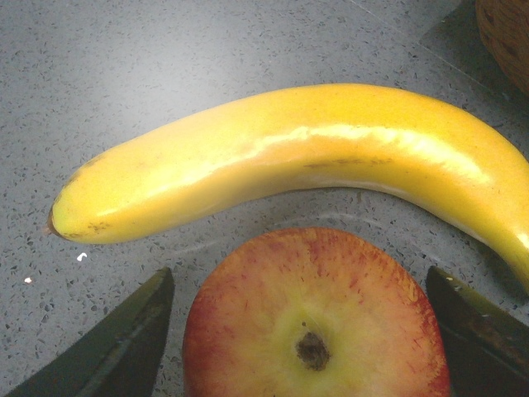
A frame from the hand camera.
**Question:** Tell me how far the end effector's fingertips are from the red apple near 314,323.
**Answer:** 0.03 m.

